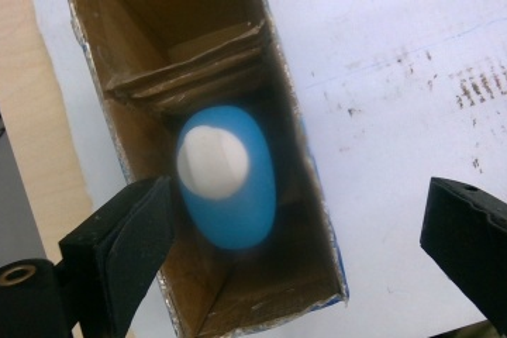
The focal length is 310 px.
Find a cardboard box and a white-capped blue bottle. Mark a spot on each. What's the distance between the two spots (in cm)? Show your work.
Cardboard box: pixel (172, 75), depth ≈ 19.1 cm
White-capped blue bottle: pixel (226, 172), depth ≈ 13.6 cm
Offset across the image ≈ 7.3 cm
Depth offset = 19.1 - 13.6 = 5.5 cm
Distance = sqrt(offset across the image^2 + depth offset^2) = sqrt(7.3^2 + 5.5^2) = 9.1 cm
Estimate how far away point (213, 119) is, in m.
0.154
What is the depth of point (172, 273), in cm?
18.0
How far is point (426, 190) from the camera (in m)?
0.327
